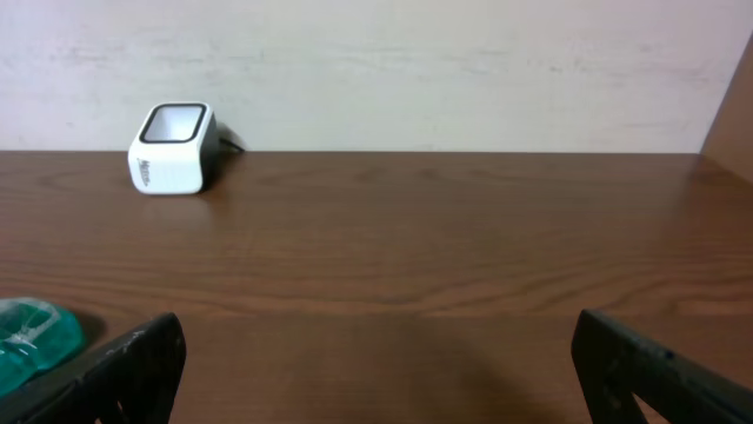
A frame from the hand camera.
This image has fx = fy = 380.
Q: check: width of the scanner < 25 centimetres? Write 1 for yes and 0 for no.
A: 1
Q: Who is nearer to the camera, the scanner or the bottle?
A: the bottle
